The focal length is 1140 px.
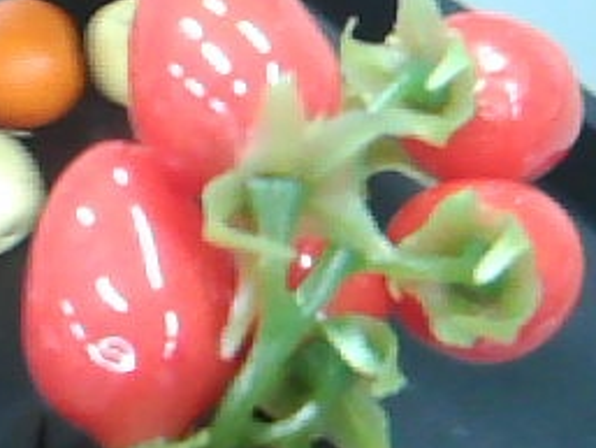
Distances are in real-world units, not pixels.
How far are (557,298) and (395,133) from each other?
104 mm

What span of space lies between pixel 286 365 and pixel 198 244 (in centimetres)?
1.6

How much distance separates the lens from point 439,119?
0.398 ft

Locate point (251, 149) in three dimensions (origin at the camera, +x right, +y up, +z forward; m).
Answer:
(-0.005, 0.007, 0.112)

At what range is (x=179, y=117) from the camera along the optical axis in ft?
0.39

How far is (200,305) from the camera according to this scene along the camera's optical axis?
113 mm

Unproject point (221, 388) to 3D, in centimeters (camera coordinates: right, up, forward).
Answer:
(-0.7, -1.6, 11.1)

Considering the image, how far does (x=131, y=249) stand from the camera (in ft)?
0.39

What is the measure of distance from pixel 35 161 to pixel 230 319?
72.9cm

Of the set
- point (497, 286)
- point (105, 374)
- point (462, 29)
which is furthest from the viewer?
point (462, 29)

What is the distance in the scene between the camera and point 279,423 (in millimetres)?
113

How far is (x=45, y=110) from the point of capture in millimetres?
807

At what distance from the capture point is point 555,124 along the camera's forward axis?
0.19 m

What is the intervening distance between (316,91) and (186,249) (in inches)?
0.83

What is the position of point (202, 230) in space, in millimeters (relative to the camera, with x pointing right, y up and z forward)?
(-10, -1, 117)

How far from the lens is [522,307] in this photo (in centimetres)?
13.1

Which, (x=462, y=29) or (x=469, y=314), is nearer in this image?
(x=469, y=314)

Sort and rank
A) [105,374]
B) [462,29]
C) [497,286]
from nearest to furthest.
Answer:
[105,374] < [497,286] < [462,29]

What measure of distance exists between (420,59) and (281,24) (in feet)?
0.05

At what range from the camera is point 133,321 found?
0.11 metres

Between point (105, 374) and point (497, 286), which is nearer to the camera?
point (105, 374)

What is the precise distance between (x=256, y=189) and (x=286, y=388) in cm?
2.0

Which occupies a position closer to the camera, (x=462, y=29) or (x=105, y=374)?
(x=105, y=374)
